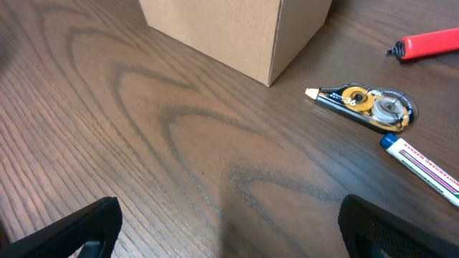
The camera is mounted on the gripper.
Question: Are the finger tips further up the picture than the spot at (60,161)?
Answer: No.

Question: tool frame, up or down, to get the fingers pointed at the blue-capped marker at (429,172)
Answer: Move down.

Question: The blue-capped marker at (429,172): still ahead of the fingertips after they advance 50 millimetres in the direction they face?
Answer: yes

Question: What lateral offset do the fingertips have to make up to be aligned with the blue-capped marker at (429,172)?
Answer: 15.7 centimetres to the right or so.

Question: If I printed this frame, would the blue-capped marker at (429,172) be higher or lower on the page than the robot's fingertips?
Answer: In the frame, the blue-capped marker at (429,172) appears higher than the robot's fingertips.

